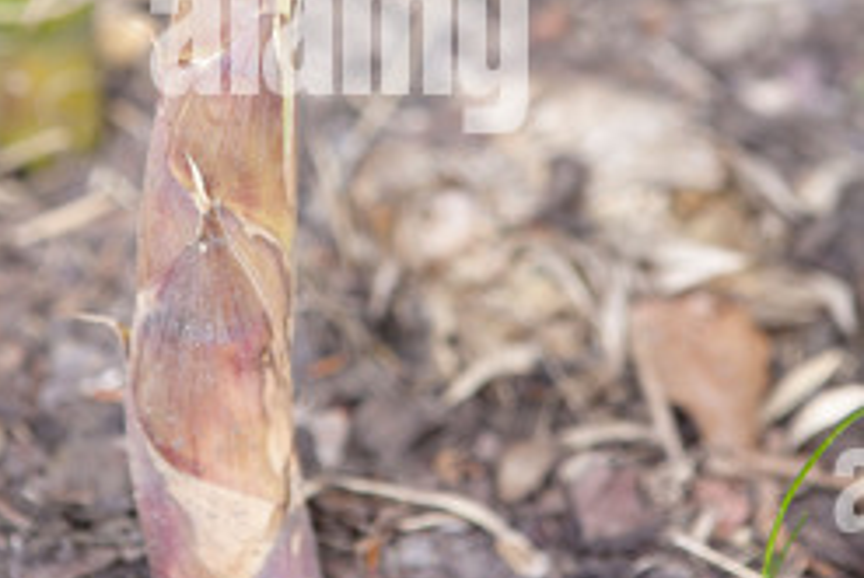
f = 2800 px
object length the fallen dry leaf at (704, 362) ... 4.6 cm
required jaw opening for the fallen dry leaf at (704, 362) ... 3.2 cm
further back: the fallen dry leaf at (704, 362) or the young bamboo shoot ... the fallen dry leaf
